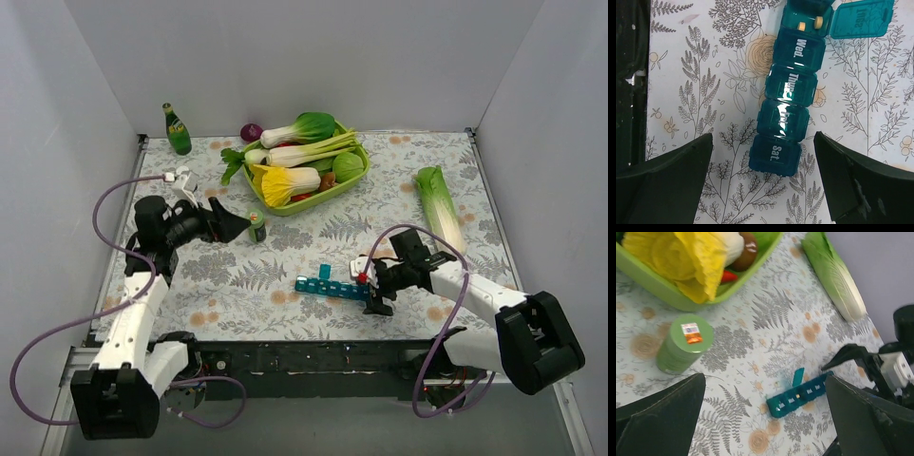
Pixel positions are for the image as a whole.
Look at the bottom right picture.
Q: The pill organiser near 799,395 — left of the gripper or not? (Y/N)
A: N
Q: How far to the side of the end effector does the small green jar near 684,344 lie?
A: Best guess: 9 centimetres left.
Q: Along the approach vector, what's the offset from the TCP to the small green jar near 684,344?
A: Something like 7 centimetres.
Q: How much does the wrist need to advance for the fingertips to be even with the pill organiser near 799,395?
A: 12 centimetres along the approach axis.
